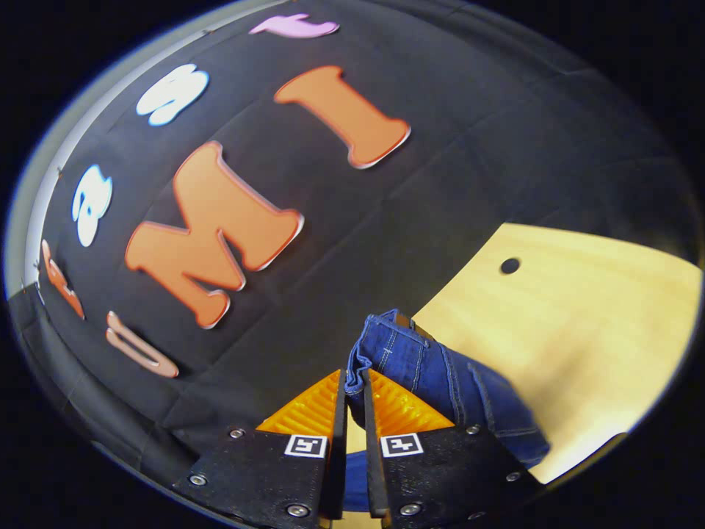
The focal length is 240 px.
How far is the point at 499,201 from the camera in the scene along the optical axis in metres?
0.629

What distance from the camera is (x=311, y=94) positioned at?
1.411 ft

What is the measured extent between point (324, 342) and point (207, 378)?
45.8 cm

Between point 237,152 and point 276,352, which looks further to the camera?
point 276,352

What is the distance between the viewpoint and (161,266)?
0.472 metres

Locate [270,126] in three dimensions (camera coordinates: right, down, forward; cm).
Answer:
(-19.1, -37.4, 44.2)

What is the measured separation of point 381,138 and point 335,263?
1.278 feet

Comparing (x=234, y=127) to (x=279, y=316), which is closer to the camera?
(x=234, y=127)

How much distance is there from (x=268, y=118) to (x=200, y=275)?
47.4 cm

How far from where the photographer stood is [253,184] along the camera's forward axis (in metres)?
0.484

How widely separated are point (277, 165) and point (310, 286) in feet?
1.172

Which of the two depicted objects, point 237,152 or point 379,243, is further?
point 379,243

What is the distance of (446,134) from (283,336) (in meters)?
0.825

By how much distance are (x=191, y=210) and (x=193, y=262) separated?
150mm

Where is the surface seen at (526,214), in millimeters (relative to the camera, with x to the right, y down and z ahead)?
(590, -198, 623)

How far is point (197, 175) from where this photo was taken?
43.3cm

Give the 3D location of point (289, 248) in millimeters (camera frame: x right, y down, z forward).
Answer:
(-153, -44, 560)

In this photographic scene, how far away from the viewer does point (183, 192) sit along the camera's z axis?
17.13 inches

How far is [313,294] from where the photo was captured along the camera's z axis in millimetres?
621

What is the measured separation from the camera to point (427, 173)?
0.582 metres

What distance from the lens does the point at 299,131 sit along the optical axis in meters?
0.466
